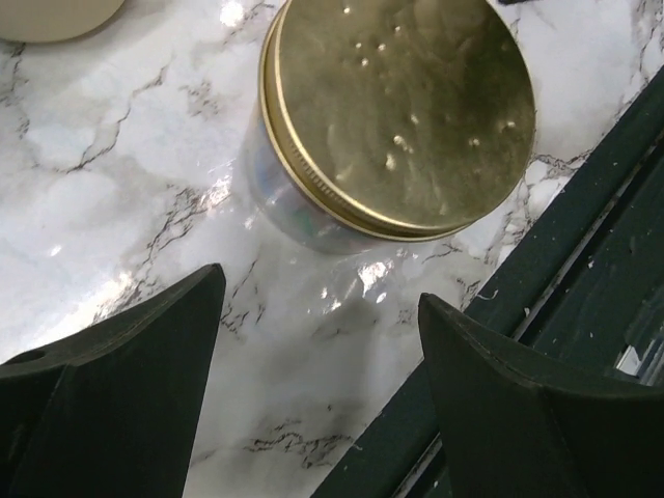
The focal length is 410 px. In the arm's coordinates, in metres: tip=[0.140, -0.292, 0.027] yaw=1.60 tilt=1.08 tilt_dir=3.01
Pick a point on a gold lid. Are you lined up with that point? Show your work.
Gold lid: pixel (399, 104)
Spot straight below the gripper: (307, 307)
Gap right in the picture ≈ 0.008 m
Gap up in the picture ≈ 0.052 m
Picture right, in the arm's axes = (cos(yaw), sin(yaw)) = (cos(1.60), sin(1.60)) = (-0.029, 1.000)
Picture up, in the arm's axes = (-sin(yaw), cos(yaw)) = (-1.000, -0.029)
Move = gap right · picture right + gap up · picture up = 0.008 · (-0.029, 1.000) + 0.052 · (-1.000, -0.029) = (-0.052, 0.006) m
Target = tip + move = (0.140, -0.292) + (-0.052, 0.006) = (0.088, -0.286) m
Length of the move = √((-0.052)² + 0.006²) = 0.052 m
Lined up (within 0.02 m)? 0.052 ≥ 0.02, so no
